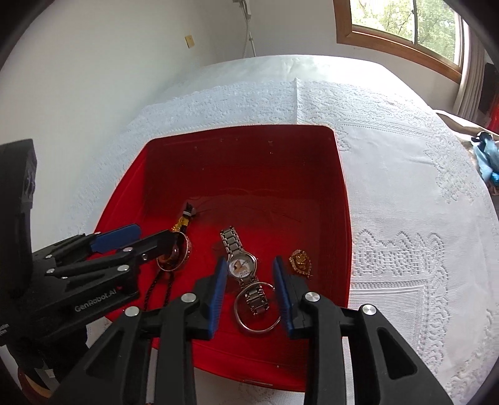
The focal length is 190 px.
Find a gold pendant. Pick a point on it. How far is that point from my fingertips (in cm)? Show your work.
Where the fingertips would meet: pixel (250, 265), depth: about 12.9 cm
Gold pendant: pixel (301, 261), depth: about 17.0 cm
Ahead = object depth - fingertip depth = 17.0 - 12.9 = 4.1 cm
Right of the fingertips: about 4.8 cm
Down from the fingertips: about 0.9 cm
Distance = sqrt(ahead^2 + right^2 + down^2) = sqrt(4.1^2 + 4.8^2 + 0.9^2) = 6.4 cm
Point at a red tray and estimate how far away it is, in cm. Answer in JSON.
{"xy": [341, 193], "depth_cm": 13.5}
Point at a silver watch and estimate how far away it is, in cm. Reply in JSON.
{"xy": [241, 265], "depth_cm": 17.6}
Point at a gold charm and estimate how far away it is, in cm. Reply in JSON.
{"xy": [184, 223], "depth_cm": 21.5}
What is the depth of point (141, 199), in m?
0.243
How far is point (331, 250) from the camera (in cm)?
15.8
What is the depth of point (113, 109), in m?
0.479
